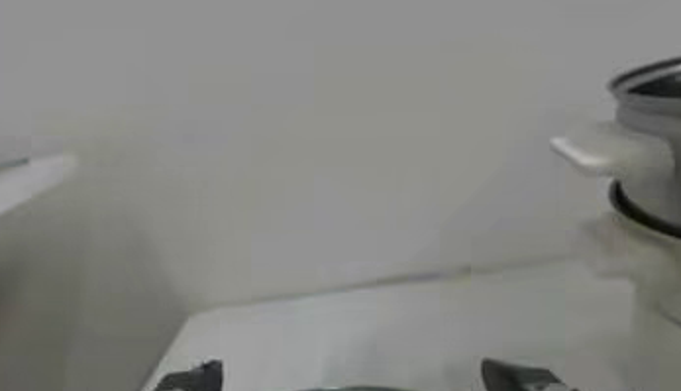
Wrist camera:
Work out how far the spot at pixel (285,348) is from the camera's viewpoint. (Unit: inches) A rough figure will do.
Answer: ~24 inches
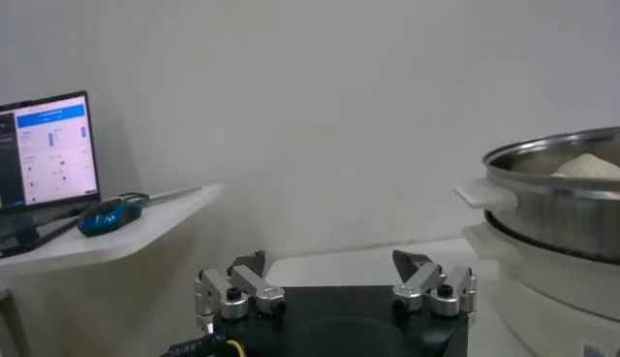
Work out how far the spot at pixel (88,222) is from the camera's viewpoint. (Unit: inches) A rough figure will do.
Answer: ~16 inches
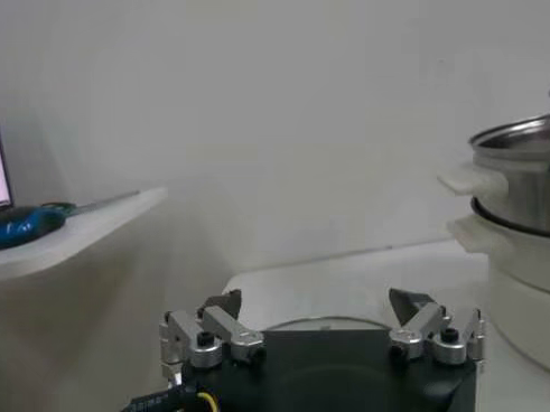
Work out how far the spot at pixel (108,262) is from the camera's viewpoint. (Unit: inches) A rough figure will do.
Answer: ~32 inches
